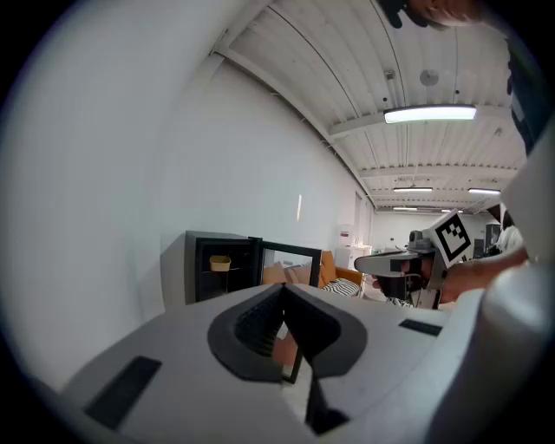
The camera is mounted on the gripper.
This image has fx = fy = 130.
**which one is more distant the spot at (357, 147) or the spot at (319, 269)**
The spot at (357, 147).

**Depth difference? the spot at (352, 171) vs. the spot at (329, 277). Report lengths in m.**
Around 1.23 metres.

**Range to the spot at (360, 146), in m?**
Around 2.29 metres.

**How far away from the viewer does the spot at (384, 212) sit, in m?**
Around 4.94 metres.

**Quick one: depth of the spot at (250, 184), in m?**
Around 1.17 metres.

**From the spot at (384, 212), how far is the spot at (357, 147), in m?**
Around 4.15 metres.

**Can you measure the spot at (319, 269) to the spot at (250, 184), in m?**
Around 0.93 metres.

